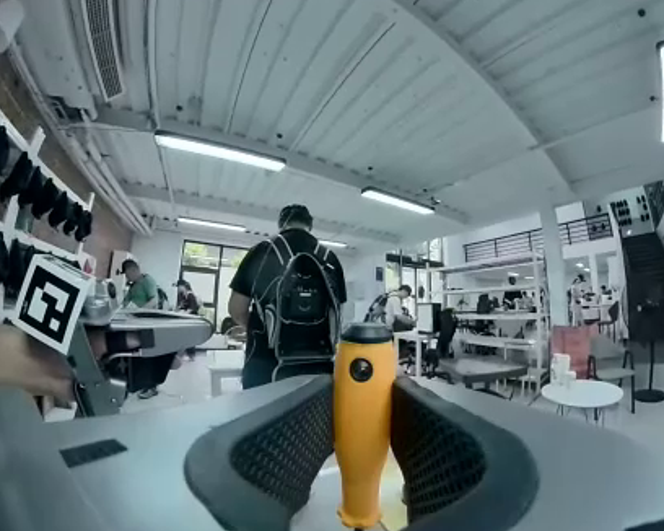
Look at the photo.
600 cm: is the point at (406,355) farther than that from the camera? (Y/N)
N

